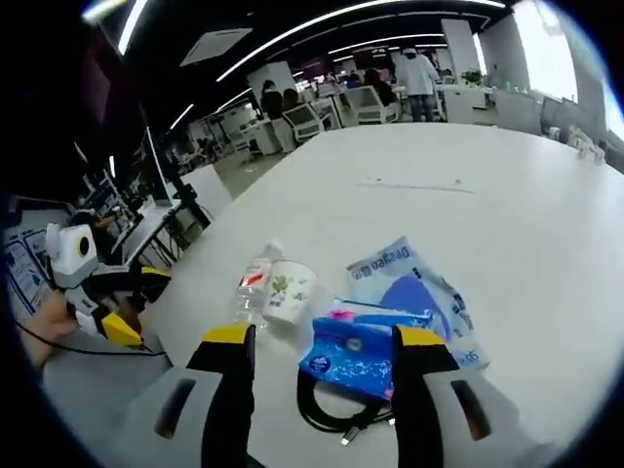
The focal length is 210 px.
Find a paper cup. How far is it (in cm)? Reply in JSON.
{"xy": [291, 282], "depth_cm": 26.0}
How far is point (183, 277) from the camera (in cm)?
46.1
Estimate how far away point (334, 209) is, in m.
0.46
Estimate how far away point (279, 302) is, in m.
0.24
